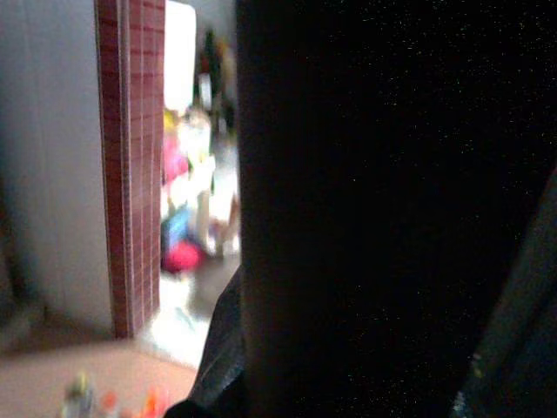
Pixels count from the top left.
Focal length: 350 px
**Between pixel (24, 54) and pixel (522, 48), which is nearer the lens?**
pixel (522, 48)

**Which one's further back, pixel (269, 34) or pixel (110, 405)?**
pixel (110, 405)

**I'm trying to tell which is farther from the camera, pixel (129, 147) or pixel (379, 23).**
pixel (129, 147)

